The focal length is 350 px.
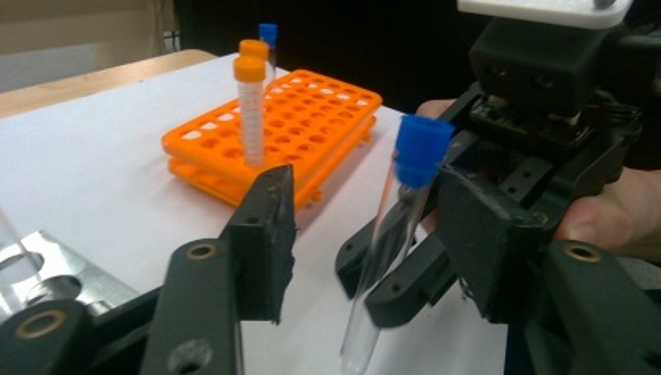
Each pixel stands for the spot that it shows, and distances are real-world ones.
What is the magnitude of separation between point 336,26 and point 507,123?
1.104 meters

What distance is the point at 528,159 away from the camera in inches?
5.72

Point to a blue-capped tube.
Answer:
[267,37]

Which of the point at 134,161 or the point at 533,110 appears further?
the point at 134,161

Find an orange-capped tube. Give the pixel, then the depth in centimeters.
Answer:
[251,99], 23.5 centimeters

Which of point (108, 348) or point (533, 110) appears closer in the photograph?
point (108, 348)

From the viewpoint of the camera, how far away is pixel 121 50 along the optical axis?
1.611 m

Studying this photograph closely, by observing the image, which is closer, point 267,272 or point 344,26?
point 267,272

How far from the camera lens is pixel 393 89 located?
111.1cm

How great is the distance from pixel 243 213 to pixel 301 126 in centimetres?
26.4

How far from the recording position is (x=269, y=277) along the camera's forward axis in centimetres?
7.8

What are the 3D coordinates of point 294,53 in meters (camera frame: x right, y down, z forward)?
(-0.132, -0.495, 1.270)

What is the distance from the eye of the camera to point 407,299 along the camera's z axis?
119 mm

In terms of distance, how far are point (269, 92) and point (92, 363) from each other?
360mm

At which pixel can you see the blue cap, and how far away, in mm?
[421,148], 104 mm

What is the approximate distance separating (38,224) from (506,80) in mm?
321

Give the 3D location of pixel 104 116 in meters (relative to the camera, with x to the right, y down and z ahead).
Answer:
(-0.251, -0.079, 0.381)

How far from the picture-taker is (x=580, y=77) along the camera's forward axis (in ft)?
0.418

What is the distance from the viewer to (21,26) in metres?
1.284

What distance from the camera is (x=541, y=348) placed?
62mm
